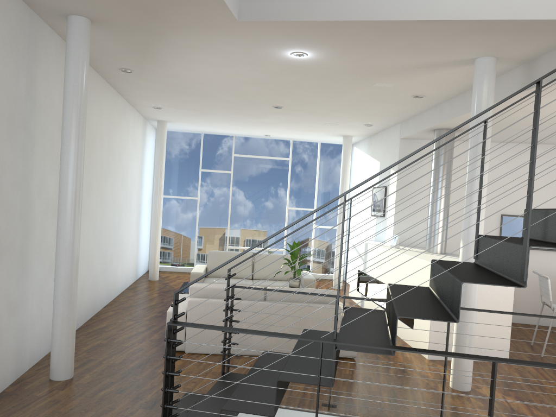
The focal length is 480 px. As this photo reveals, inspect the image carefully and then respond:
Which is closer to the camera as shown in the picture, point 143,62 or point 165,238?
point 143,62

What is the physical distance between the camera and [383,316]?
2738 millimetres

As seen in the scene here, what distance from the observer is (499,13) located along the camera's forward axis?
2.76 meters

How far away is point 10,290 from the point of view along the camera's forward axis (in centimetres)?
301

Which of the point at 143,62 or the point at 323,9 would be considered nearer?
the point at 323,9

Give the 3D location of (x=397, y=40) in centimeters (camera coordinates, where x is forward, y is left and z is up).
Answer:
(320, -80, 120)

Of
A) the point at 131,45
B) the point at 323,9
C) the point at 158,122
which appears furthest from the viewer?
the point at 158,122

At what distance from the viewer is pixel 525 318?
590cm

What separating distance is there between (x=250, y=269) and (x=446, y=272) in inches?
177

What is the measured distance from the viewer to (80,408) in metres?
2.81

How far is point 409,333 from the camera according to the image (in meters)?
4.64

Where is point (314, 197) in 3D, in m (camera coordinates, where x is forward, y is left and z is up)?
(8.54, -0.64, 0.42)

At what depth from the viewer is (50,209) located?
11.8 ft

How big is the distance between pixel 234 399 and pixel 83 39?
2479 millimetres

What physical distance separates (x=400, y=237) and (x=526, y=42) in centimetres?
334

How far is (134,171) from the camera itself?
661cm

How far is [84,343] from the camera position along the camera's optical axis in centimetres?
402

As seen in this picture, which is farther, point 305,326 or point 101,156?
point 101,156

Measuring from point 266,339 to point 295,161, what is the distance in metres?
4.94

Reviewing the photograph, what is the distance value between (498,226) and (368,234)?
1.86m

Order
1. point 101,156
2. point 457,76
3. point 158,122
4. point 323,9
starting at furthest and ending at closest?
point 158,122 → point 101,156 → point 457,76 → point 323,9

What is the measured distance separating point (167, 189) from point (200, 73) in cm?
417

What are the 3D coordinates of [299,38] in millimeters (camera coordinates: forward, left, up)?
(3280, -150, 1246)
